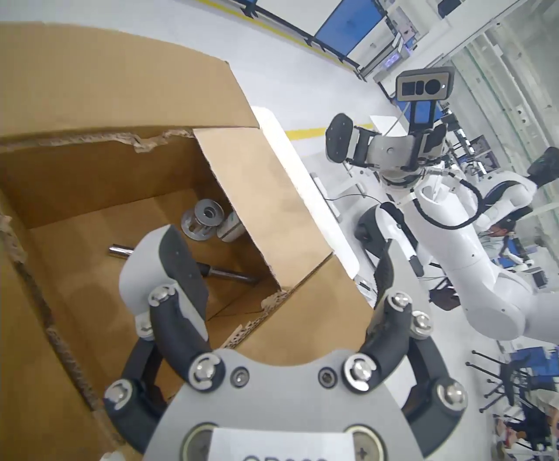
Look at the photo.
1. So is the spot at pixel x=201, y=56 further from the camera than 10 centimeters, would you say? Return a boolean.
true
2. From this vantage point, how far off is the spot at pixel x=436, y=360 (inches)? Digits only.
2.8
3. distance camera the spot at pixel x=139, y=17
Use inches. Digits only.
45.9
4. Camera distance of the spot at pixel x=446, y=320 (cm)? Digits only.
242.8
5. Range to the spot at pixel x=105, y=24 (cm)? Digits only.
101.1
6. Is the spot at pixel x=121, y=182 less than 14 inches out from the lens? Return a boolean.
true
